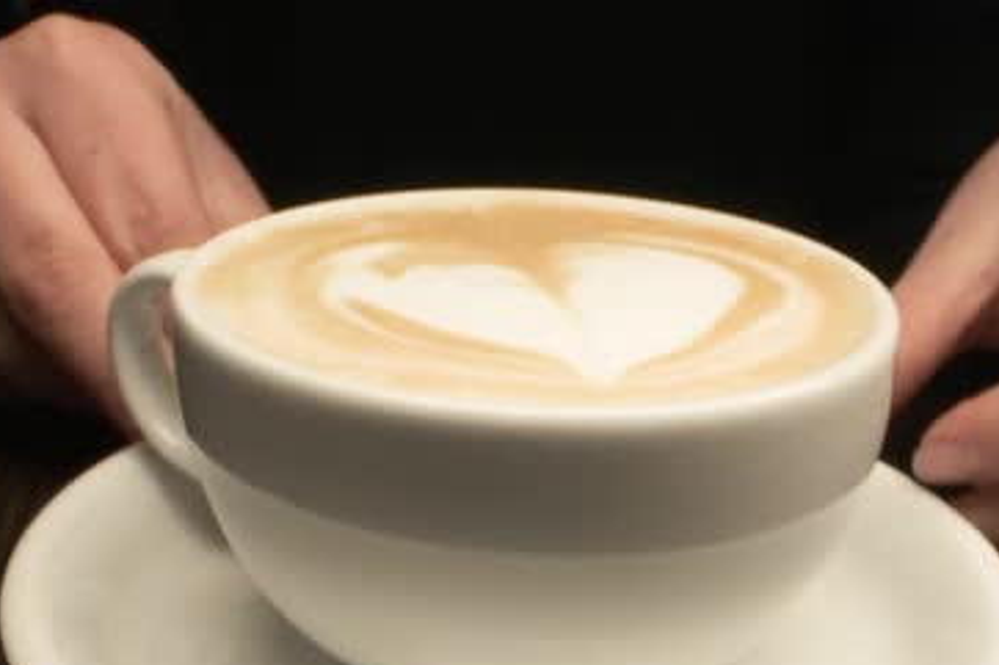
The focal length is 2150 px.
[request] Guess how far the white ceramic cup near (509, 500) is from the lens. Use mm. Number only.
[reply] 297
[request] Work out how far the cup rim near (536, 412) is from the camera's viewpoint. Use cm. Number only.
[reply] 29
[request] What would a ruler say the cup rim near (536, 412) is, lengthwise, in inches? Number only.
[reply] 4
